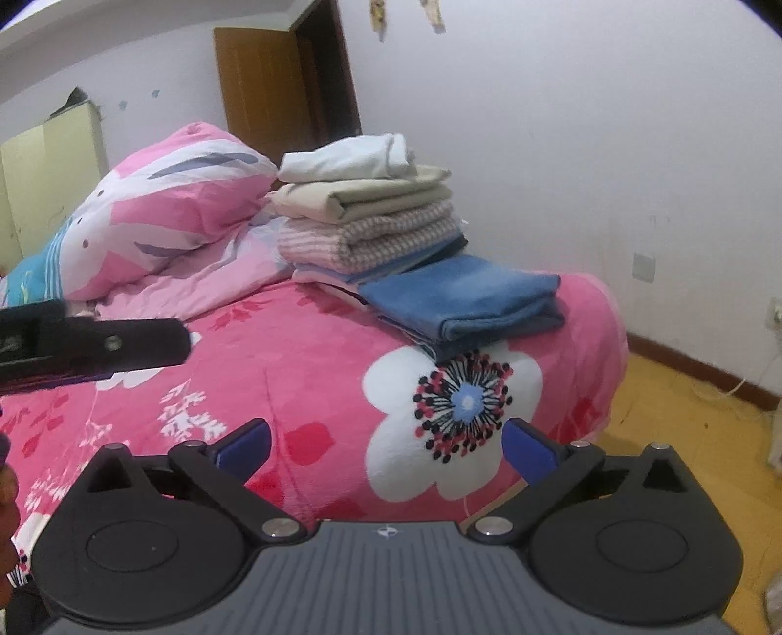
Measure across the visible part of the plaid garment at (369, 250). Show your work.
True size ≈ 7.2 cm
Edge pixels: (366, 218), (372, 268)
Apparent size = √((372 − 366)² + (268 − 218)²) = 50 px
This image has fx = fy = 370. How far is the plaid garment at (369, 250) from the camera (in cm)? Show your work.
Distance from the camera = focal length × true size ÷ apparent size = 370 × 7.2 ÷ 50 = 53.3 cm
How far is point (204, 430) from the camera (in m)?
0.359
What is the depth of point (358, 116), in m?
1.999
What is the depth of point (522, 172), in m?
1.260
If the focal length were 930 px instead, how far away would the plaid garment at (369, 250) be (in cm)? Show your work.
Distance from the camera = focal length × true size ÷ apparent size = 930 × 7.2 ÷ 50 = 133.9 cm
